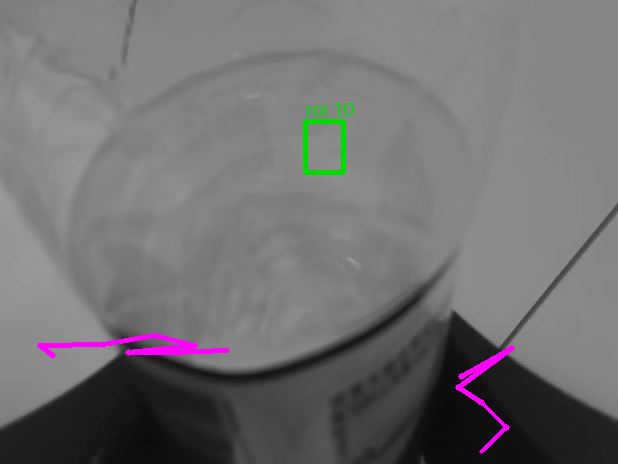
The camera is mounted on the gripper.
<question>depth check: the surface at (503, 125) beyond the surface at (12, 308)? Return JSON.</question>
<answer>{"result": true}</answer>
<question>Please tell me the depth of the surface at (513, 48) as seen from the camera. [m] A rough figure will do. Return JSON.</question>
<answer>{"result_m": 0.30}</answer>
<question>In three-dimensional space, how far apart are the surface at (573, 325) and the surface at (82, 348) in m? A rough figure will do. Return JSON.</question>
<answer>{"result_m": 0.31}</answer>
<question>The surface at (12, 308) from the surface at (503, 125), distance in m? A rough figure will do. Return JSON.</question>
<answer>{"result_m": 0.31}</answer>
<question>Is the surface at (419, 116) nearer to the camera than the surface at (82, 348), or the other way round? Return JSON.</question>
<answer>{"result": "surface at (82, 348)"}</answer>
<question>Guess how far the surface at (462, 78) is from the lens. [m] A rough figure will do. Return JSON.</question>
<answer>{"result_m": 0.31}</answer>
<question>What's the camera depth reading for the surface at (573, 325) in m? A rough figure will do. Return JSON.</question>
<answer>{"result_m": 0.32}</answer>
